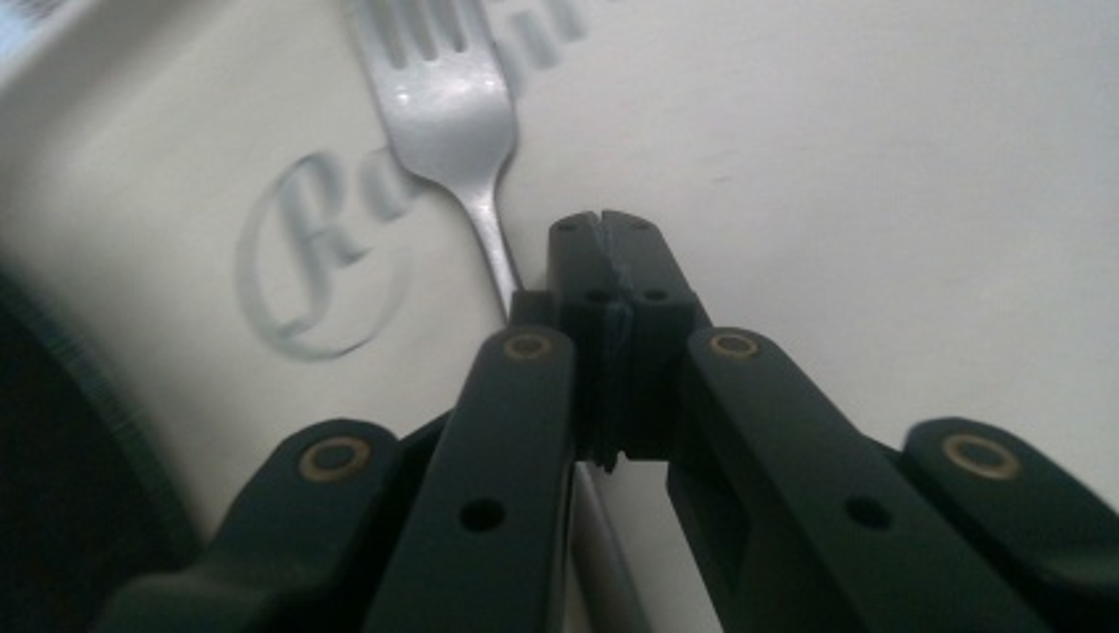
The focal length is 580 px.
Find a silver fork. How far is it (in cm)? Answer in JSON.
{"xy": [455, 90], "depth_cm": 10.7}
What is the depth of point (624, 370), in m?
0.086
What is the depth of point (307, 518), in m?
0.056
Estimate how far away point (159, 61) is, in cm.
10.2
